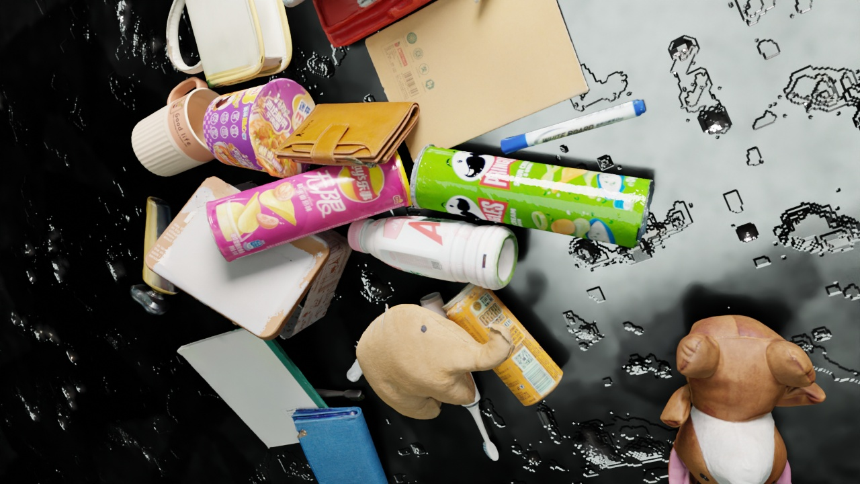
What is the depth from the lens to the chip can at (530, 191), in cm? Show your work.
Edges: (410, 178), (647, 214)
True span across the view ≈ 24.4 cm
Apparent span = √((647 - 410)² + (214 - 178)²) = 240 px
Focal length ≈ 620 px
Distance from the camera = focal length · true span / apparent span = 620 · 24.4 / 240 = 63.0 cm
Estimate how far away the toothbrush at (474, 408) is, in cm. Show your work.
Edges: (427, 294), (498, 459)
True span across the view ≈ 21.6 cm
Apparent span = √((498 - 427)² + (459 - 294)²) = 180 px
Distance from the camera = focal length · true span / apparent span = 620 · 21.6 / 180 = 74.4 cm
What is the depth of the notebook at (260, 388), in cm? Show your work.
Edges: (202, 339), (298, 441)
True span across the view ≈ 19.1 cm
Apparent span = √((298 - 202)² + (441 - 339)²) = 140 px
Distance from the camera = focal length · true span / apparent span = 620 · 19.1 / 140 = 84.6 cm
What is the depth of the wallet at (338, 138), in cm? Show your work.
Edges: (275, 153), (418, 105)
True span across the view ≈ 16.2 cm
Apparent span = √((418 - 275)² + (153 - 105)²) = 151 px
Distance from the camera = focal length · true span / apparent span = 620 · 16.2 / 151 = 66.5 cm
